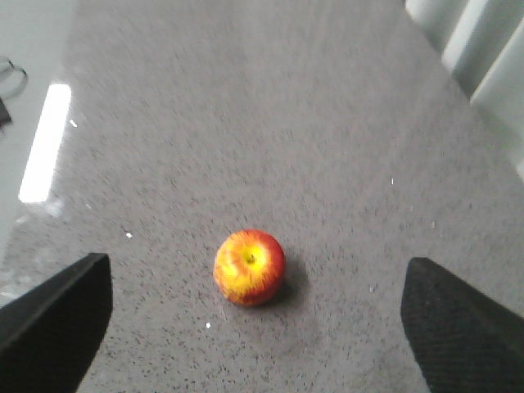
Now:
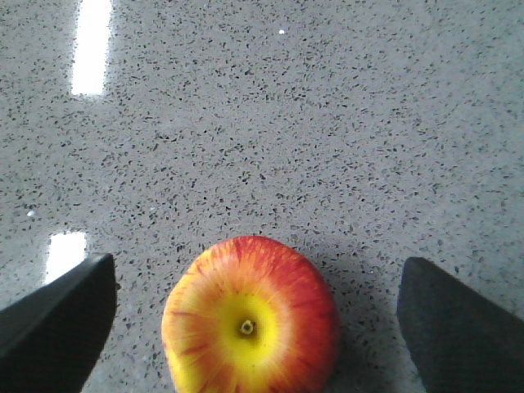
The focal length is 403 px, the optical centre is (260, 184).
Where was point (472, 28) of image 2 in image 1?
[337, 155]
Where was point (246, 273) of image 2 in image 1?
[250, 239]
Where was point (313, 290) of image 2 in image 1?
[275, 244]
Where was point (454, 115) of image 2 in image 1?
[331, 192]
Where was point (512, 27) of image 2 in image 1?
[355, 155]
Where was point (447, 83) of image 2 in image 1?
[327, 178]
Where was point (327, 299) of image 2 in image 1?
[280, 247]
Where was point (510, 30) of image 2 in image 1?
[354, 157]
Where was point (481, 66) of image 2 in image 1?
[342, 172]
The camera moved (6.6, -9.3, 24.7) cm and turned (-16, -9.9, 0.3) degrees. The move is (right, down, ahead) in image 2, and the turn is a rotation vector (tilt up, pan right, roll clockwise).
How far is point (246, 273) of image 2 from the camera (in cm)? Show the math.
Same point in image 1: (250, 239)
Lens distortion: small
Corrected for the turn = (250, 239) rotated by (16, 9.9, -0.3) degrees = (321, 125)
Disparity in y = 125 - 273 = -148 px
Pixels from centre = 125 - 184 = -59 px
Depth = (focal length * move down - pixels from centre * move ahead) / disparity = (403 * (-9.3) - (-59) * 24.7) / (-148) = (-3747.9 - (-1457.3)) / (-148) = -2290.6 / (-148) = 15.5 cm
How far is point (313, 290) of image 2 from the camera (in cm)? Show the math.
Same point in image 1: (275, 244)
Lens distortion: small
Corrected for the turn = (275, 244) rotated by (16, 9.9, -0.3) degrees = (346, 130)
Disparity in y = 130 - 290 = -160 px
Pixels from centre = 130 - 184 = -54 px
Depth = (focal length * move down - pixels from centre * move ahead) / disparity = (403 * (-9.3) - (-54) * 24.7) / (-160) = (-3747.9 - (-1333.8)) / (-160) = -2414.1 / (-160) = 15.1 cm
